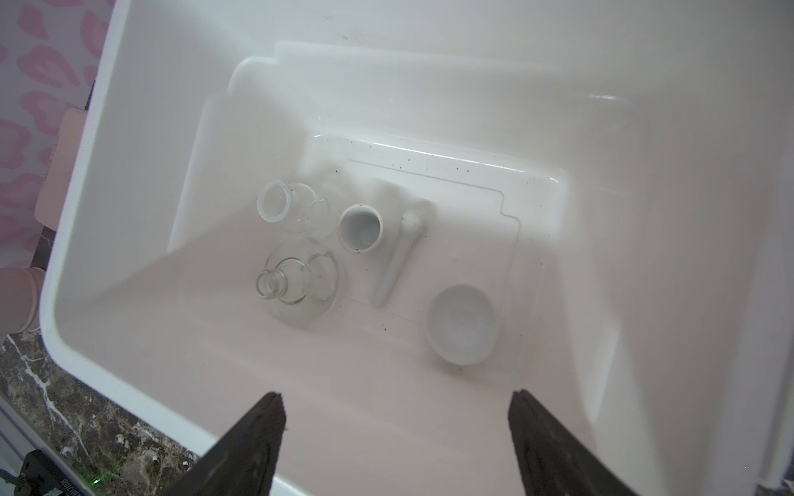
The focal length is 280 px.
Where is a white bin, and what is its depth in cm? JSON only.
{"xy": [172, 129], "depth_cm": 19.8}
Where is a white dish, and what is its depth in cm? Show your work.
Position in the image: (462, 323)
Edge pixels: (426, 325), (498, 325)
Size in pixels = 498 − 426 = 72 px
Actual size ≈ 6.1 cm
Depth = focal length × actual size ÷ size in pixels = 280 × 6.1 ÷ 72 = 23.7 cm
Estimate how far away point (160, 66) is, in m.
0.183
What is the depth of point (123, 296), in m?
0.191
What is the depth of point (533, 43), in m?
0.136
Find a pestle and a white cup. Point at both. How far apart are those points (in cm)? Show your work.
Pestle: pixel (398, 261), depth ≈ 28.0 cm
White cup: pixel (360, 228), depth ≈ 26.4 cm
Gap across the image ≈ 4.6 cm
Depth gap = 28.0 − 26.4 = 1.6 cm
Total distance = √(gap across the image² + depth gap²) = √(4.6² + 1.6²) = 4.9 cm
